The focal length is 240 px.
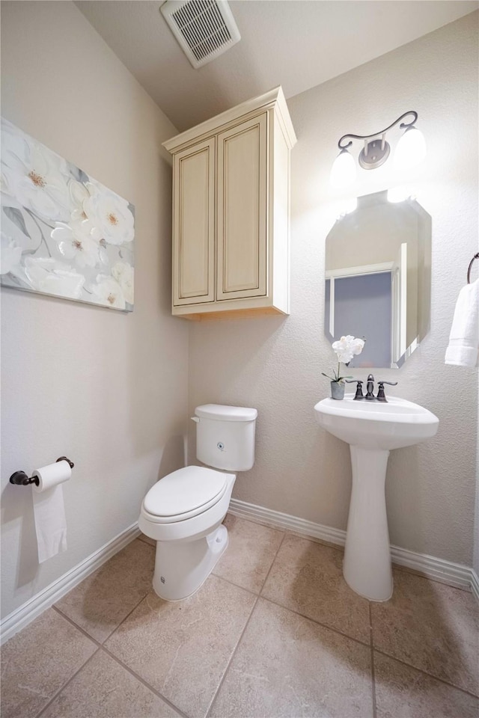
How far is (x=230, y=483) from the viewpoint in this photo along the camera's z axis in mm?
1214

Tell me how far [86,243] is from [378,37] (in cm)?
172

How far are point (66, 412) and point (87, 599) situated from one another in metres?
0.79

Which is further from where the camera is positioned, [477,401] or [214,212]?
[214,212]

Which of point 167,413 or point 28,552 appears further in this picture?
point 167,413

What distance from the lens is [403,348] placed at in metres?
1.19

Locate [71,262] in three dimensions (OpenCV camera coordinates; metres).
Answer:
(-0.71, -0.41, 1.03)

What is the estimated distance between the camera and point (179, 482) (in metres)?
1.17

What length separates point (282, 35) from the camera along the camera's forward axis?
3.88 ft

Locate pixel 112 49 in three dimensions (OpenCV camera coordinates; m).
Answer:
(-0.64, -1.57, 1.24)

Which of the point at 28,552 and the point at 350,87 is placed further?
the point at 350,87

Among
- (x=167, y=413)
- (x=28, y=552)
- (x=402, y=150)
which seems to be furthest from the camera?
(x=167, y=413)

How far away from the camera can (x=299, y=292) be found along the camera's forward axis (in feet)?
4.66

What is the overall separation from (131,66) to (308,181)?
3.67 feet

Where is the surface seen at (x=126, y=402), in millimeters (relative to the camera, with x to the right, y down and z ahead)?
(-614, 233, 1323)

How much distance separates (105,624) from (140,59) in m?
2.59

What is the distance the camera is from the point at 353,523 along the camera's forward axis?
3.61 ft

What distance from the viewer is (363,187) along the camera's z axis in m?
1.28

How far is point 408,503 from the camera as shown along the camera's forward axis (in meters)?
1.19

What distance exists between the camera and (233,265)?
4.25 feet

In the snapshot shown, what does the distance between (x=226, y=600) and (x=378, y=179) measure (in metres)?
2.10

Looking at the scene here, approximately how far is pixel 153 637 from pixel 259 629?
39cm

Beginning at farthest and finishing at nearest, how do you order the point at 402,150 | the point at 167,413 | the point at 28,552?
1. the point at 167,413
2. the point at 402,150
3. the point at 28,552
